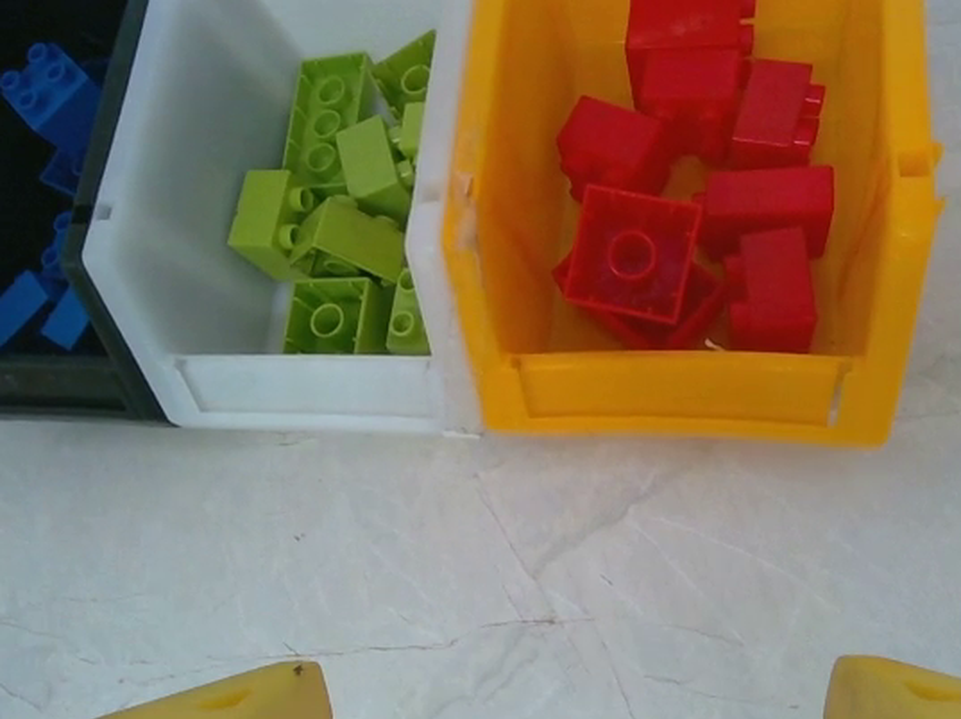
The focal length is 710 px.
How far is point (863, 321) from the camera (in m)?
0.187
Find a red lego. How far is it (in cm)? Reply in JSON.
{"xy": [614, 147], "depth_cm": 23.2}
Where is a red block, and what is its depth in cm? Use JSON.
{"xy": [773, 313], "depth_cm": 20.9}
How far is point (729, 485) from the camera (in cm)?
23.2
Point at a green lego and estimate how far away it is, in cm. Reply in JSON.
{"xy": [276, 204], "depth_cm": 26.1}
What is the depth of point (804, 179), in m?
0.216
